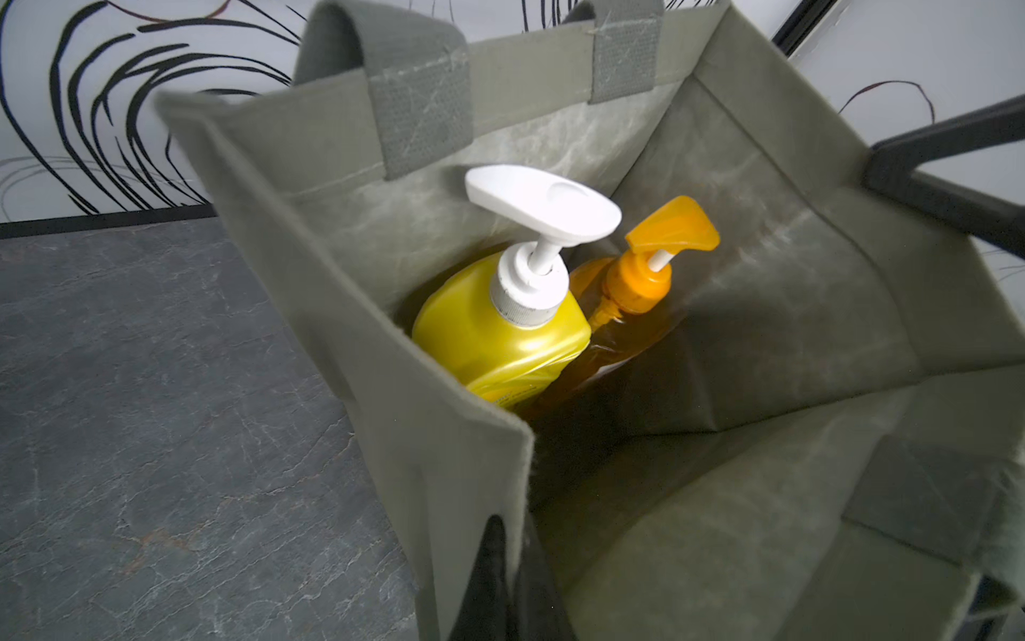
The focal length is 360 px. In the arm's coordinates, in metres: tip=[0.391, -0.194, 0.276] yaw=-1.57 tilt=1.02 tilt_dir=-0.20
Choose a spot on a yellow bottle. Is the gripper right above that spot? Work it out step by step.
Yellow bottle: pixel (503, 328)
Going straight down, the gripper lands at: (415, 536)
Gap right in the image ≈ 0.010 m
Gap up in the image ≈ 0.079 m
Image right, in the arm's axes = (cos(yaw), sin(yaw)) = (cos(-1.57), sin(-1.57)) = (0.001, -1.000)
Image up, in the arm's axes = (-sin(yaw), cos(yaw)) = (1.000, 0.001)
Move = gap right × image right + gap up × image up = 0.010 × (0.001, -1.000) + 0.079 × (1.000, 0.001) = (0.079, -0.010) m
New position = tip + move = (0.391, -0.194) + (0.079, -0.010) = (0.470, -0.204) m
Distance to move = √(0.079² + (-0.010)²) = 0.080 m
Lined up (within 0.02 m)? 0.080 ≥ 0.02, so no
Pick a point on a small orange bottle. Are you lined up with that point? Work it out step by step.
Small orange bottle: pixel (621, 290)
Going straight down, the gripper lands at: (415, 536)
Gap right in the image ≈ 0.076 m
Gap up in the image ≈ 0.109 m
Image right, in the arm's axes = (cos(yaw), sin(yaw)) = (cos(-1.57), sin(-1.57)) = (0.001, -1.000)
Image up, in the arm's axes = (-sin(yaw), cos(yaw)) = (1.000, 0.001)
Move = gap right × image right + gap up × image up = 0.076 × (0.001, -1.000) + 0.109 × (1.000, 0.001) = (0.109, -0.076) m
New position = tip + move = (0.391, -0.194) + (0.109, -0.076) = (0.500, -0.270) m
Distance to move = √(0.109² + (-0.076)²) = 0.133 m
Lined up (within 0.02 m)? 0.133 ≥ 0.02, so no
